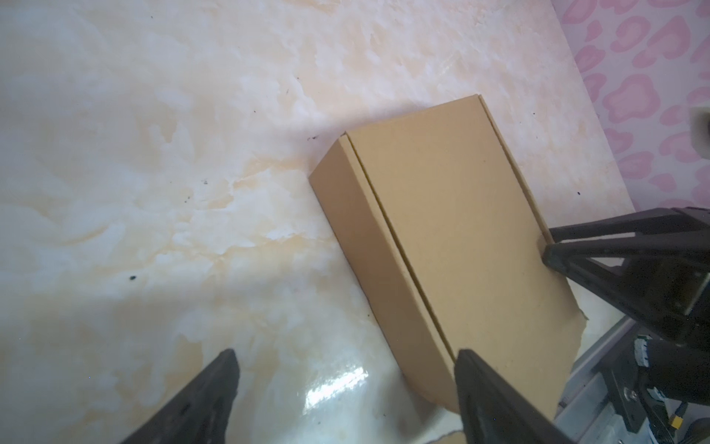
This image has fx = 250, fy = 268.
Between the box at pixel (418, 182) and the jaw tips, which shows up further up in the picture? the box at pixel (418, 182)
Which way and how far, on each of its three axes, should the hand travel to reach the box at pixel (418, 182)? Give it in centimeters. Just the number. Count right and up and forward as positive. [4, 4, 8]
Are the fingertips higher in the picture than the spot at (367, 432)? yes
